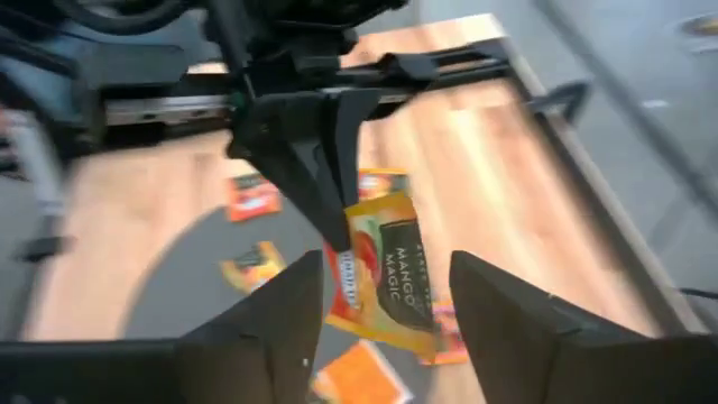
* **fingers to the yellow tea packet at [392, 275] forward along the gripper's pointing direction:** 1.6 inches
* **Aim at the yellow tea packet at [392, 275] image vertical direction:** down
